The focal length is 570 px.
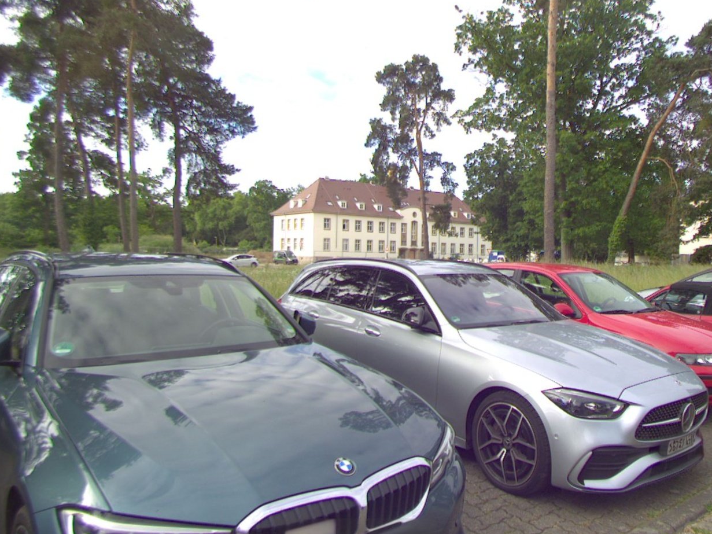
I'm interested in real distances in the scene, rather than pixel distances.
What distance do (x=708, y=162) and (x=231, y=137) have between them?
1529 inches

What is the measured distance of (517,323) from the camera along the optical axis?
445 centimetres

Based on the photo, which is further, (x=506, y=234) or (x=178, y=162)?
(x=506, y=234)

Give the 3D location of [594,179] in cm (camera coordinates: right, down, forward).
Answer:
(2134, -758, 4917)

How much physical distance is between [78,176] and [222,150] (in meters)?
13.1

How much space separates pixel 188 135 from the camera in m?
44.1

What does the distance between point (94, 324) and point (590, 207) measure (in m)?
50.1

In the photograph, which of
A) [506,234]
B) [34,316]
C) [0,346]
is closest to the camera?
[0,346]

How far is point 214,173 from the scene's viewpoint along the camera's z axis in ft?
157

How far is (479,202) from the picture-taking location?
2841 inches

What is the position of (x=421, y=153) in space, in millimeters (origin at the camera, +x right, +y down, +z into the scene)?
(6853, -11215, 58187)

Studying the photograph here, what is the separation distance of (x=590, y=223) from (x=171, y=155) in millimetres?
33626

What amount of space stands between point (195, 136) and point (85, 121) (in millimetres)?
7701

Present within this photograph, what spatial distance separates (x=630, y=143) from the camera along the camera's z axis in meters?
45.5

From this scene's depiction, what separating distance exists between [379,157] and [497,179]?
22654 mm

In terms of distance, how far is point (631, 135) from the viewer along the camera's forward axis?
50.9m

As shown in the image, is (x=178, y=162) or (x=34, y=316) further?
(x=178, y=162)

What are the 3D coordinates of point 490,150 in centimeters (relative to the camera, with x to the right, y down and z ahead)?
(1848, -1537, 7670)

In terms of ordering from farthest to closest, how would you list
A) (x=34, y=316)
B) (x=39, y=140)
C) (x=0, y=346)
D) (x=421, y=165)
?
(x=421, y=165)
(x=39, y=140)
(x=34, y=316)
(x=0, y=346)

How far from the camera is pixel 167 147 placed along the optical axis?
141ft

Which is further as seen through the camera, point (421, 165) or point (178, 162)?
point (421, 165)

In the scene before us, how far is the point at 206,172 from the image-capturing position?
46.4 m

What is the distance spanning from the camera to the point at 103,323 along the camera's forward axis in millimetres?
4063
